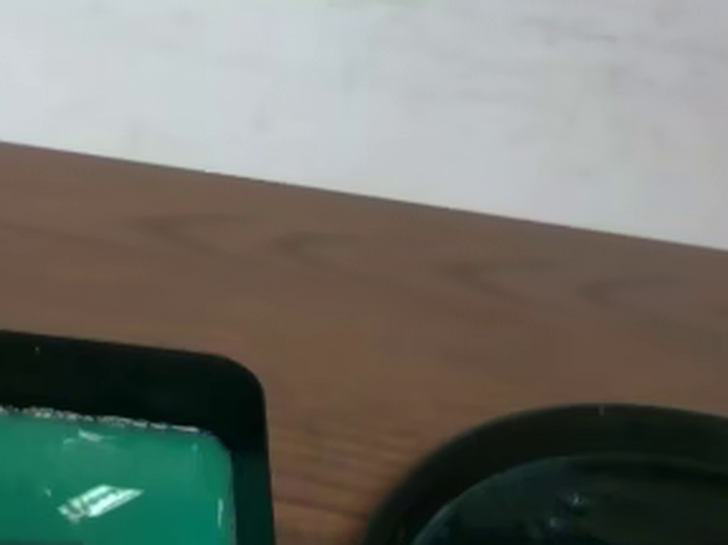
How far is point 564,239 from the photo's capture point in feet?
2.080

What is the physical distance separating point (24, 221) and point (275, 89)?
0.655 feet

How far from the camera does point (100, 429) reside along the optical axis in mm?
326

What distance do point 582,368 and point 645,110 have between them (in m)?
0.230

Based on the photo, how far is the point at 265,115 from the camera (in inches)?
23.06

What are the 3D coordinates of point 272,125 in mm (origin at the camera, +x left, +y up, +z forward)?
(67, 105, 590)

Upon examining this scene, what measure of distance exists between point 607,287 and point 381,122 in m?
0.189

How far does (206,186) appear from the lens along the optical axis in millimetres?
579

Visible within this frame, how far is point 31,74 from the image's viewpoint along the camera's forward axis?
54.8 cm

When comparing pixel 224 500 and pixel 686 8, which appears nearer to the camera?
pixel 224 500

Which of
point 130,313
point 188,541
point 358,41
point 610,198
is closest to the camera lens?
point 188,541

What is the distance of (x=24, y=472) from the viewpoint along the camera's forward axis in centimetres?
29.5

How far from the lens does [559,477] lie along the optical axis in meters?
0.379

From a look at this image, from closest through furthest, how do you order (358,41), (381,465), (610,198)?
(381,465) → (358,41) → (610,198)

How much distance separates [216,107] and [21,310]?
235 mm

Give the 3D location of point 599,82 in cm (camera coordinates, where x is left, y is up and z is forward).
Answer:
(-15.7, 13.0, 60.9)

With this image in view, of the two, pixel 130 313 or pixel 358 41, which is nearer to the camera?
pixel 130 313

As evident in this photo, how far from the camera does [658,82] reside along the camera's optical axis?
61.5 cm

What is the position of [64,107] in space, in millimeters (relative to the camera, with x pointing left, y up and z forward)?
(213, 118, 563)

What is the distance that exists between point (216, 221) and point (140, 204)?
0.052m

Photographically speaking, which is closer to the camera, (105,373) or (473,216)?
(105,373)

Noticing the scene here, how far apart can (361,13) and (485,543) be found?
36.5 cm

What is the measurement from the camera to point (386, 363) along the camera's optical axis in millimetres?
440
